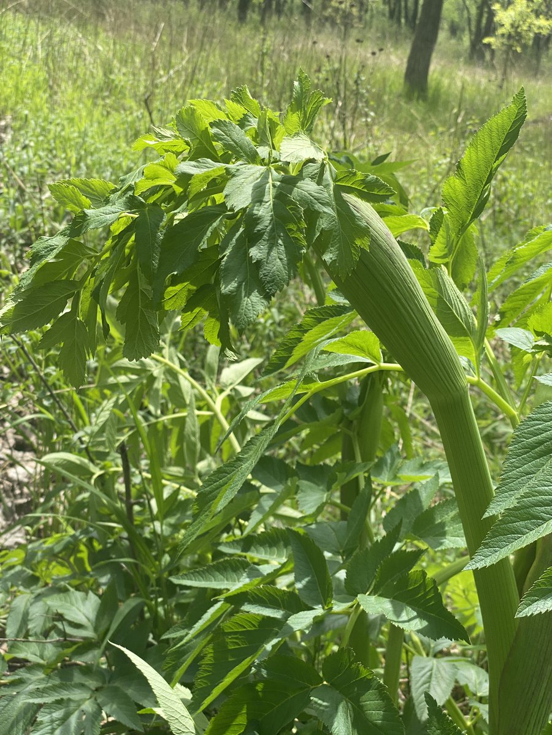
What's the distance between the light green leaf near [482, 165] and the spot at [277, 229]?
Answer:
15.0 cm
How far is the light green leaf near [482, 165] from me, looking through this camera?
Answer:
60.0 cm
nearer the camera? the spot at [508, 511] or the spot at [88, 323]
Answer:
the spot at [508, 511]
